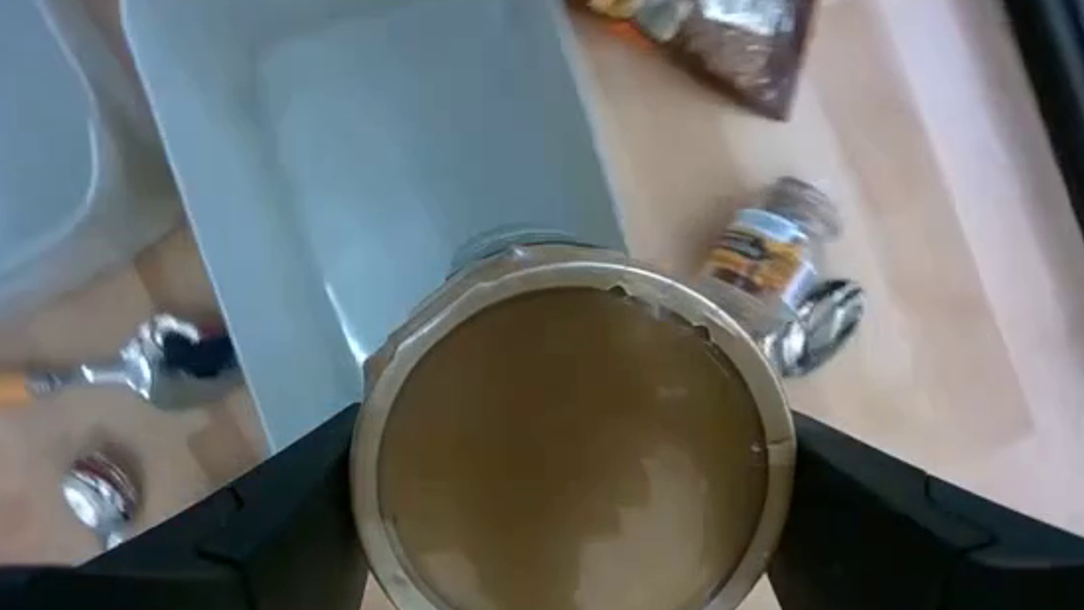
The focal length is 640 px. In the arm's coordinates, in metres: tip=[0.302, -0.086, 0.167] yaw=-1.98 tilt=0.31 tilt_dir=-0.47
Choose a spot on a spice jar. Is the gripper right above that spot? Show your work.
Spice jar: at (569, 492)
Going straight down, the gripper lands at: (572, 437)
Offset right in the image ≈ -0.004 m
Offset up in the image ≈ -0.002 m
Image right, in the arm's axes = (cos(yaw), sin(yaw)) = (cos(-1.98), sin(-1.98)) = (-0.398, -0.917)
Image up, in the arm's axes = (-sin(yaw), cos(yaw)) = (0.917, -0.398)
Move = offset right * image right + offset up * image up = -0.004 * (-0.398, -0.917) + (-0.002) * (0.917, -0.398) = (0.000, 0.004) m
New position = tip + move = (0.302, -0.086) + (0.000, 0.004) = (0.302, -0.082) m
Length of the move = sqrt(0.000^2 + 0.004^2) = 0.004 m
Lined up (within 0.02 m)? 0.004 < 0.02, so yes
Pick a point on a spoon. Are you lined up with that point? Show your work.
Spoon: at (826, 314)
Going straight down, the gripper lands at: (572, 437)
Offset right in the image ≈ 0.130 m
Offset up in the image ≈ 0.018 m
Image right, in the arm's axes = (cos(yaw), sin(yaw)) = (cos(-1.98), sin(-1.98)) = (-0.398, -0.917)
Image up, in the arm's axes = (-sin(yaw), cos(yaw)) = (0.917, -0.398)
Move = offset right * image right + offset up * image up = 0.130 * (-0.398, -0.917) + 0.018 * (0.917, -0.398) = (-0.035, -0.126) m
New position = tip + move = (0.302, -0.086) + (-0.035, -0.126) = (0.267, -0.212) m
Length of the move = sqrt((-0.035)^2 + (-0.126)^2) = 0.131 m
Lined up (within 0.02 m)? 0.131 >= 0.02, so no
